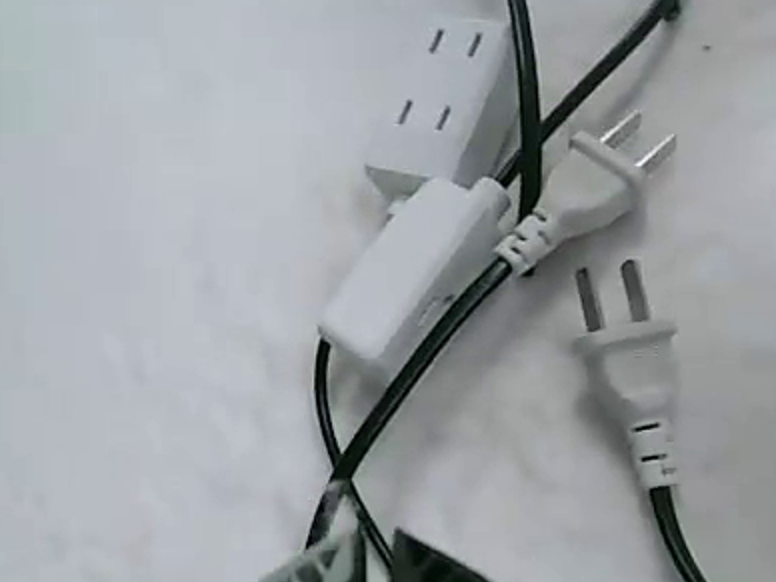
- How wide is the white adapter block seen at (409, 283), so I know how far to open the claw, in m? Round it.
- About 0.02 metres
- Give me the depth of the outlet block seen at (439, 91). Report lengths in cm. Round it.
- About 22 centimetres
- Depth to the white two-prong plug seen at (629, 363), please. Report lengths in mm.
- About 198 millimetres
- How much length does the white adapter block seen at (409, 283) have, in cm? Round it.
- About 5 centimetres
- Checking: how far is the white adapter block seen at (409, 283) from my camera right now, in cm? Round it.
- About 19 centimetres
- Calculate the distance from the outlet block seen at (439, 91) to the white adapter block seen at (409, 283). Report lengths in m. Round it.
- About 0.05 metres
